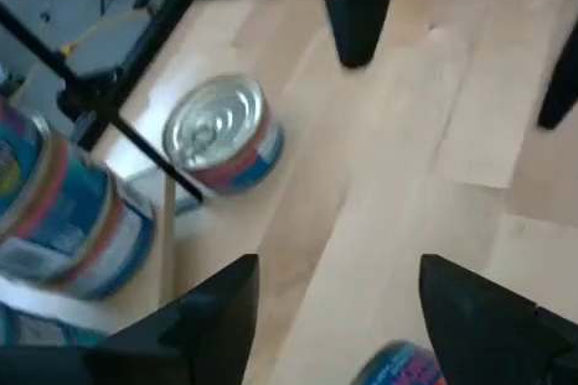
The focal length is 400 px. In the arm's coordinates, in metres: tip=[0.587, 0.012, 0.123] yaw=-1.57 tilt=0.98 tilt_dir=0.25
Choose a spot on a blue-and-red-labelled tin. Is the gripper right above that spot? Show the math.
Blue-and-red-labelled tin: at (222, 130)
Going straight down, the gripper lands at: (405, 369)
Offset right in the image ≈ -0.098 m
Offset up in the image ≈ 0.161 m
Image right, in the arm's axes = (cos(yaw), sin(yaw)) = (cos(-1.57), sin(-1.57)) = (0.001, -1.000)
Image up, in the arm's axes = (-sin(yaw), cos(yaw)) = (1.000, 0.001)
Move = offset right × image right + offset up × image up = -0.098 × (0.001, -1.000) + 0.161 × (1.000, 0.001) = (0.161, 0.098) m
New position = tip + move = (0.587, 0.012) + (0.161, 0.098) = (0.748, 0.110) m
Length of the move = √(0.161² + 0.098²) = 0.188 m
Lined up (within 0.02 m)? 0.188 ≥ 0.02, so no
